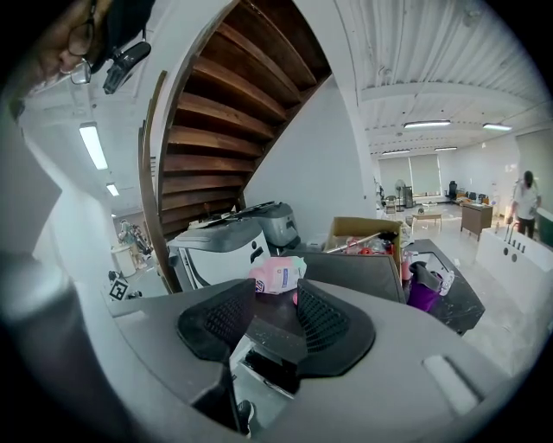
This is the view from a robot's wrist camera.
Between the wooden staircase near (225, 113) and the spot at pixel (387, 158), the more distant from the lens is the spot at pixel (387, 158).
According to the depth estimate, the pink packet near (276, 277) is four hundred eight millimetres from the camera.
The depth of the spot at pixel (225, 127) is one thousand thirty-three millimetres.
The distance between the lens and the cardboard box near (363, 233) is nine hundred fifty-eight millimetres.
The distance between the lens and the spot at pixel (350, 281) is four hundred nineteen millimetres.
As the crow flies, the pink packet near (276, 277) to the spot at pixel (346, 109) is one thousand six hundred ninety-two millimetres.
